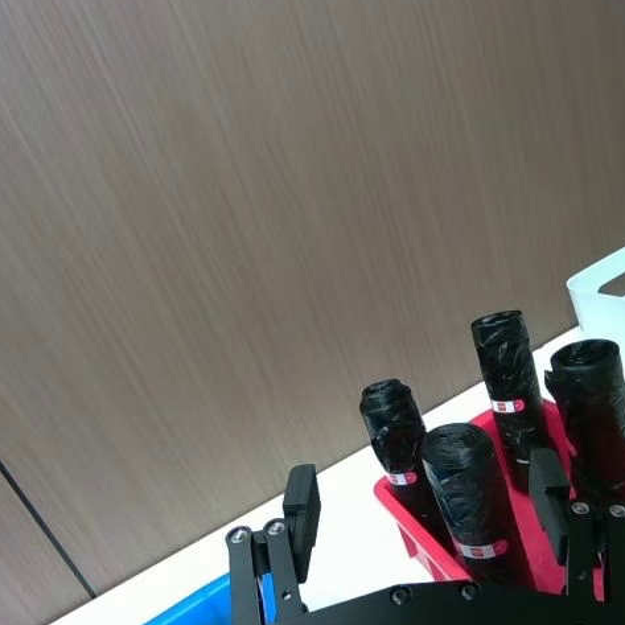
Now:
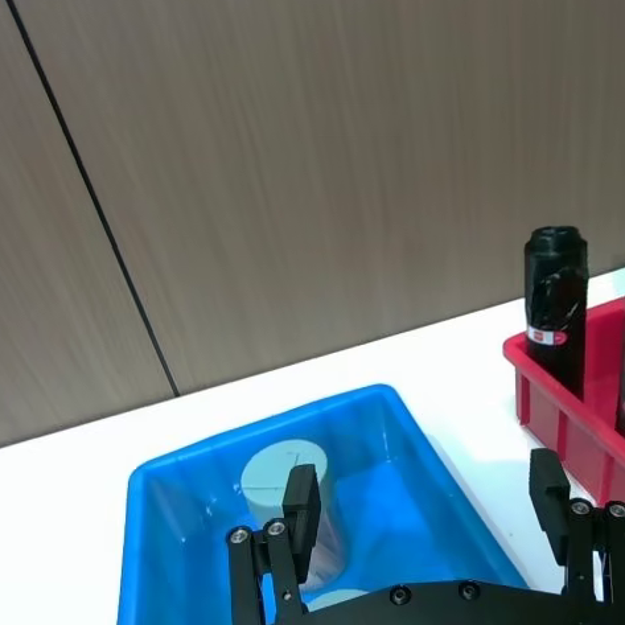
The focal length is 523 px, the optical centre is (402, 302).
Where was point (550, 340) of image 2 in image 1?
[403, 481]
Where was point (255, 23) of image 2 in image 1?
[107, 250]
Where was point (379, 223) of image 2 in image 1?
[263, 386]
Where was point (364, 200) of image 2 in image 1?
[242, 369]
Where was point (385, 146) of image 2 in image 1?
[250, 319]
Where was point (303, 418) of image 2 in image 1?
[188, 608]
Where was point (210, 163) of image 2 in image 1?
[88, 373]
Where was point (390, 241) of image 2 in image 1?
[277, 398]
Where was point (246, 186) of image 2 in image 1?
[126, 385]
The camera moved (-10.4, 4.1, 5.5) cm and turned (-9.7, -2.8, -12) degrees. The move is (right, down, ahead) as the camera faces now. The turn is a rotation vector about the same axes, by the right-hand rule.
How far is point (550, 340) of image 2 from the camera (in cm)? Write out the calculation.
In image 1: (403, 481)
Lens distortion: small
Corrected for the turn = (403, 481) rotated by (9.7, 2.8, 12) degrees = (401, 386)
Parallax in x = 401 - 550 = -149 px
Pixels from centre = 401 - 402 = -1 px
Depth = (focal length * move right - pixels from centre * move ahead) / parallax = (523 * (-10.4) - (-1) * 5.5) / (-149) = (-5439.2 - (-5.5)) / (-149) = -5433.7 / (-149) = 36.5 cm
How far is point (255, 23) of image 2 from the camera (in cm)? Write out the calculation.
In image 1: (107, 250)
Lens distortion: small
Corrected for the turn = (107, 250) rotated by (9.7, 2.8, 12) degrees = (155, 102)
Parallax in x = 155 - 255 = -100 px
Pixels from centre = 155 - 402 = -247 px
Depth = (focal length * move right - pixels from centre * move ahead) / parallax = (523 * (-10.4) - (-247) * 5.5) / (-100) = (-5439.2 - (-1358.5)) / (-100) = -4080.7 / (-100) = 40.8 cm
